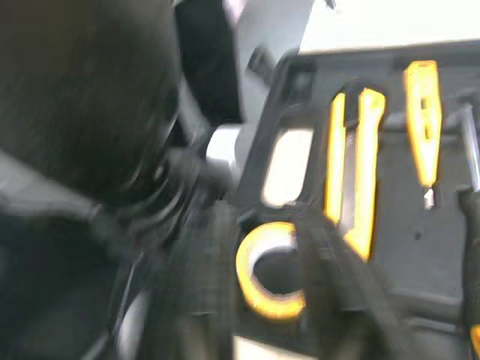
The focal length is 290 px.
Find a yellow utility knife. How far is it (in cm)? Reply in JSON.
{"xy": [352, 139], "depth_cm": 20.5}
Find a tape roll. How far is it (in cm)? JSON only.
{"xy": [272, 236], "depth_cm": 17.3}
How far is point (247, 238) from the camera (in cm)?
17.3
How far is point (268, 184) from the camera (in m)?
0.218
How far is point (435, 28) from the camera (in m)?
0.268
